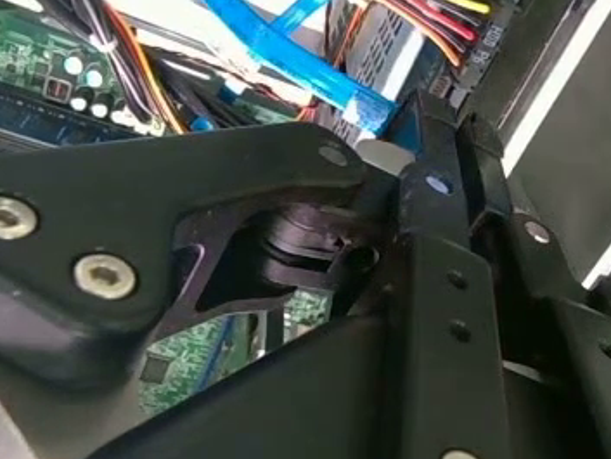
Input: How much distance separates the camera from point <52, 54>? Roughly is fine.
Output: Roughly 13 inches from the viewpoint.
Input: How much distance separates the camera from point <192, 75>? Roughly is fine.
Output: Roughly 11 inches from the viewpoint.
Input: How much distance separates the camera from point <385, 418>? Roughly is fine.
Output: Roughly 3 inches from the viewpoint.
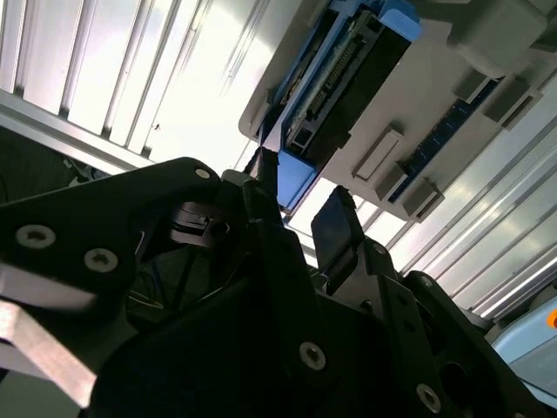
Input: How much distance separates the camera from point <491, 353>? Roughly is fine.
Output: Roughly 4 inches from the viewpoint.
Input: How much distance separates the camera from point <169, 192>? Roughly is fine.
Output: Roughly 4 inches from the viewpoint.
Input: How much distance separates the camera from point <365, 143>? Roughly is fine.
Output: Roughly 12 inches from the viewpoint.
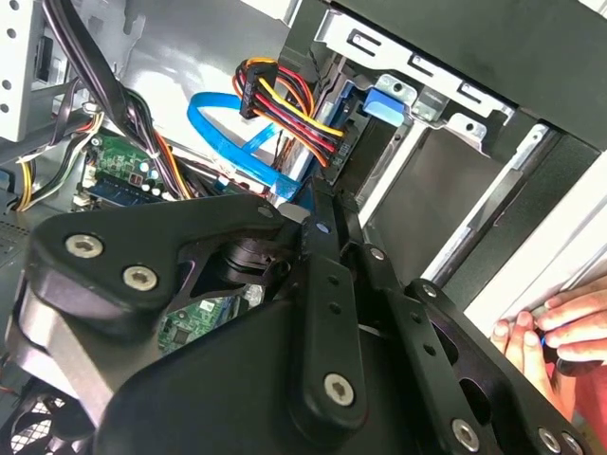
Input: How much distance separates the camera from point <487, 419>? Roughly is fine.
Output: Roughly 4 inches from the viewpoint.
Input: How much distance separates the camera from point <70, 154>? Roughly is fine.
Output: Roughly 12 inches from the viewpoint.
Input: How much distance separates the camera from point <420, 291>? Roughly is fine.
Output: Roughly 5 inches from the viewpoint.
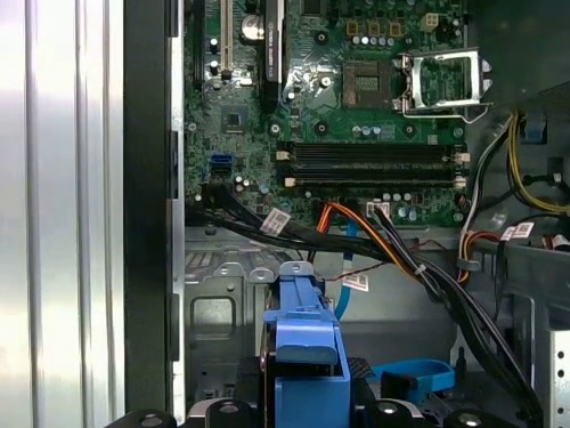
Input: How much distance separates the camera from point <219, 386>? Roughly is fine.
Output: Roughly 15 inches from the viewpoint.
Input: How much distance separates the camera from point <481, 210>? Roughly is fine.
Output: Roughly 16 inches from the viewpoint.
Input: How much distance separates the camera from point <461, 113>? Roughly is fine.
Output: Roughly 15 inches from the viewpoint.
